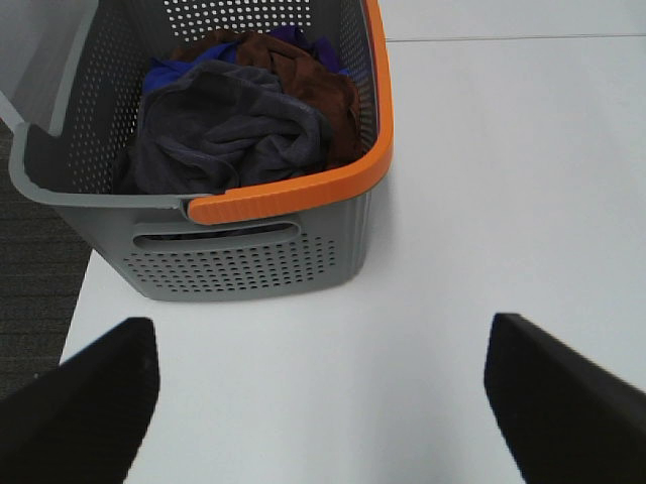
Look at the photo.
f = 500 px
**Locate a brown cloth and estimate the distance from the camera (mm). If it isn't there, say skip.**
[302, 77], 517 millimetres

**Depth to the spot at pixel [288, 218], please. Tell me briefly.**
Maybe 334 millimetres.

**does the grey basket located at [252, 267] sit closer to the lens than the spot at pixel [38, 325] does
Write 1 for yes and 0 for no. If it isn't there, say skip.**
1

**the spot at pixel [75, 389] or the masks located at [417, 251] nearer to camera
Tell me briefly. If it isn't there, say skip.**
skip

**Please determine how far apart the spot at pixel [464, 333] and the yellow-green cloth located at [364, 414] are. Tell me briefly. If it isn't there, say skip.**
skip

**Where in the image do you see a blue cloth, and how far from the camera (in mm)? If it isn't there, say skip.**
[167, 73], 539 millimetres

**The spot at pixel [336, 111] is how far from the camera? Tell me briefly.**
Roughly 494 millimetres from the viewpoint.

